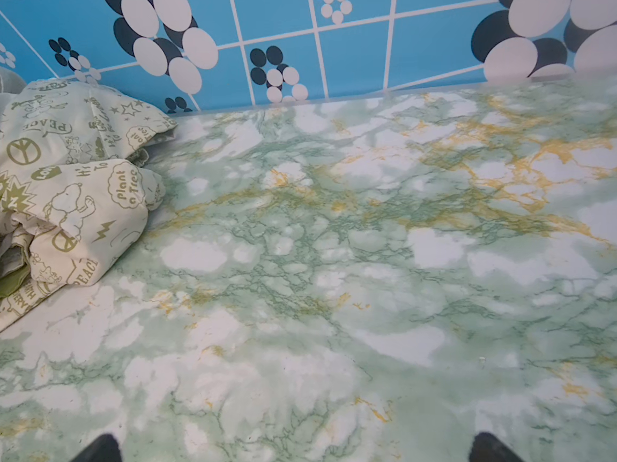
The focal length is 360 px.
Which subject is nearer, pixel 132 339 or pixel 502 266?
pixel 502 266

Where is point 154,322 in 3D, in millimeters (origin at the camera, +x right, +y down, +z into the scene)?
(-148, 83, 336)

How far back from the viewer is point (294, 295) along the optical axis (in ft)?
1.04

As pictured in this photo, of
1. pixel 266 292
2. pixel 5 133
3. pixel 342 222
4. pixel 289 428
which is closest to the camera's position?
pixel 289 428

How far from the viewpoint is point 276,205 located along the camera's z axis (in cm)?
39.3

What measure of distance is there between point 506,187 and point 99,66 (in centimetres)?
62.5

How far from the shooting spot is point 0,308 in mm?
377

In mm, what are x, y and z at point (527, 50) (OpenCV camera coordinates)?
(251, -194, 434)

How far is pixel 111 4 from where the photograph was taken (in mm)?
511

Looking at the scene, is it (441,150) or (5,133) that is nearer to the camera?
(441,150)

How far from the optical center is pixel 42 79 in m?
0.64

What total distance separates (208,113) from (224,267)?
29.0 cm

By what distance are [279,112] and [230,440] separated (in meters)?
0.39

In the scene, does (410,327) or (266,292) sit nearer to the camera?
(410,327)

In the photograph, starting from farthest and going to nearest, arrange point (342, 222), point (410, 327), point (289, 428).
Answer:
point (342, 222), point (410, 327), point (289, 428)

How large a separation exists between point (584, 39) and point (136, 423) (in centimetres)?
57.3

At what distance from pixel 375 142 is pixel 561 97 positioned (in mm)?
190

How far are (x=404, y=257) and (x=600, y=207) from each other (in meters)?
0.16

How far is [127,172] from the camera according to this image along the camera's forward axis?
0.38m

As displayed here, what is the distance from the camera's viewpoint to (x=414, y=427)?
0.774 ft

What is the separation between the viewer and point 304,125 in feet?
1.55

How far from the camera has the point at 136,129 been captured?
487 mm

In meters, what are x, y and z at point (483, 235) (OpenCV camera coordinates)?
(0.147, 0.004, 0.311)
